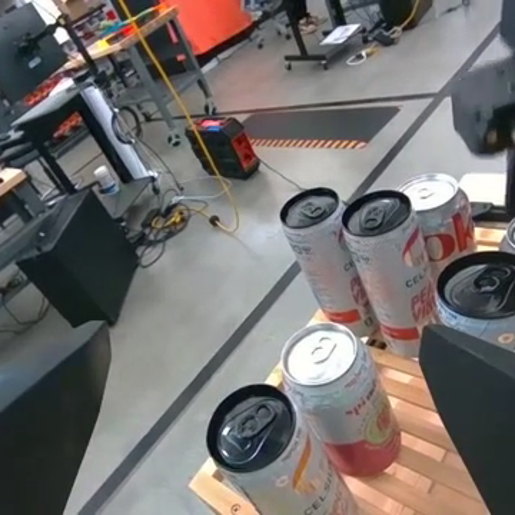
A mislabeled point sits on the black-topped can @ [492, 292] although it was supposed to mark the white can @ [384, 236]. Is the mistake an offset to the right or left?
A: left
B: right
B
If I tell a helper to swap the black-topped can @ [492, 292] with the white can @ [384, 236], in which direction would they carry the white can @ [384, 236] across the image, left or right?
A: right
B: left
A
